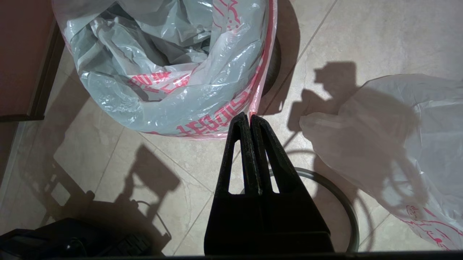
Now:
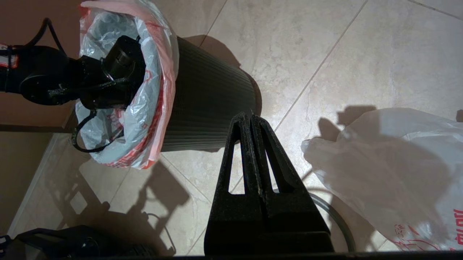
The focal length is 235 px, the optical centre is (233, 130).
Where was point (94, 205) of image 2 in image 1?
[78, 195]
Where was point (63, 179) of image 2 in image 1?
[39, 170]
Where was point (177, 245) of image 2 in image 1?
[171, 231]
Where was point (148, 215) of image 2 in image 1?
[138, 203]
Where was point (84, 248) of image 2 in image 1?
[69, 250]
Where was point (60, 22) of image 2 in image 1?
out of view
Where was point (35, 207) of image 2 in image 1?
[13, 201]
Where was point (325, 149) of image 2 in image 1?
[325, 124]
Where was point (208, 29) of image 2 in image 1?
out of view
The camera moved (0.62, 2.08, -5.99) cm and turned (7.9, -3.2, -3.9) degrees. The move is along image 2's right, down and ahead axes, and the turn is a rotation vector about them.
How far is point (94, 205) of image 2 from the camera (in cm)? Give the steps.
In image 1: (78, 195)
Lens distortion: small
With the camera's turn undone = (78, 195) rotated by (-7.9, 3.2, 3.9) degrees = (85, 218)
Disparity in y = 218 − 205 = 13 px
Pixels from centre = 218 − 130 = 88 px
Depth = (focal length × move down − pixels from centre × move ahead) ÷ disparity = (235 × 2.08 − 88 × (-5.99)) ÷ 13 = (488.8 − (-527.12)) ÷ 13 = 1015.92 ÷ 13 = 78.1 cm
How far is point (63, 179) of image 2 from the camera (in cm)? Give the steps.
In image 1: (39, 170)
Lens distortion: small
With the camera's turn undone = (39, 170) rotated by (-7.9, 3.2, 3.9) degrees = (52, 189)
Disparity in x = 52 − 63 = -11 px
Pixels from centre = 52 − 233 = -181 px
Depth = (focal length × move right − pixels from centre × move ahead) ÷ disparity = (235 × 0.62 − (-181) × (-5.99)) ÷ (-11) = (145.7 − 1084.19) ÷ (-11) = -938.49 ÷ (-11) = 85.3 cm
